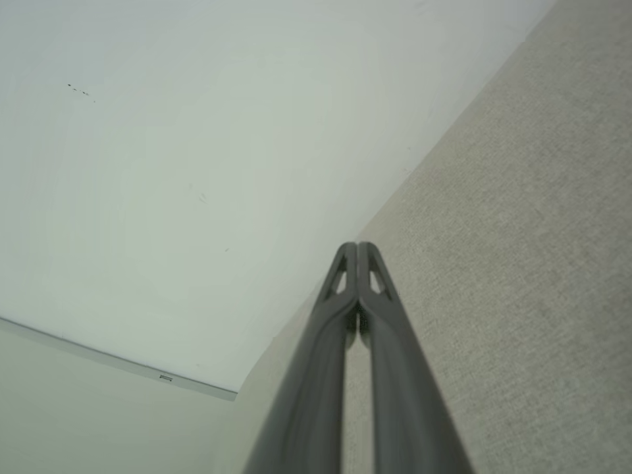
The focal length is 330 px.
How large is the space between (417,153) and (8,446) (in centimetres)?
117.5

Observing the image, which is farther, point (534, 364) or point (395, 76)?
point (395, 76)

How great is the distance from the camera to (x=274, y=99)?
55.5 cm

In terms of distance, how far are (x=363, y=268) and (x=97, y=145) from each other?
711 mm

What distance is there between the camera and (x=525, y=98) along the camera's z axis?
256 mm

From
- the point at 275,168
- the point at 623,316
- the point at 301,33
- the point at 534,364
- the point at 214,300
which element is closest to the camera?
the point at 623,316

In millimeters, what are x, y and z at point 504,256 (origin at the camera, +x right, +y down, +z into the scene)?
(123, 13, 199)

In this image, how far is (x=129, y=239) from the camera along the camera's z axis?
0.766 meters

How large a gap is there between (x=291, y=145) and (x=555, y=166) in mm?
468

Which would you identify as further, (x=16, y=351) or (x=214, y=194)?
(x=16, y=351)

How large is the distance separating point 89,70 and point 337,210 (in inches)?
18.96

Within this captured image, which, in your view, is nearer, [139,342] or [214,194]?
[214,194]

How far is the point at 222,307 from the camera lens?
864 millimetres

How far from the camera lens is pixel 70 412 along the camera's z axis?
0.918 meters

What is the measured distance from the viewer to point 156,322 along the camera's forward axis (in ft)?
3.041

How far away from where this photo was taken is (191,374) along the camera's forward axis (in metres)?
1.064

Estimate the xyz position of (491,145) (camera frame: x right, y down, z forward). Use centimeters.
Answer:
(15.5, -8.1, 27.0)

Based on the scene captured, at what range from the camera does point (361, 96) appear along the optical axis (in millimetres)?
534

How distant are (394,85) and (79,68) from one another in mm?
516

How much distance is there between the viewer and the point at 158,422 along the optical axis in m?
1.006

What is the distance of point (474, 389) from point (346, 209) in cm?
50.4

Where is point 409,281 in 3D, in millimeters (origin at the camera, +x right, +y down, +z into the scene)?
(85, 41, 289)

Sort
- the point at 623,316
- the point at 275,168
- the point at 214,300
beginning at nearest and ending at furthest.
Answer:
the point at 623,316
the point at 275,168
the point at 214,300
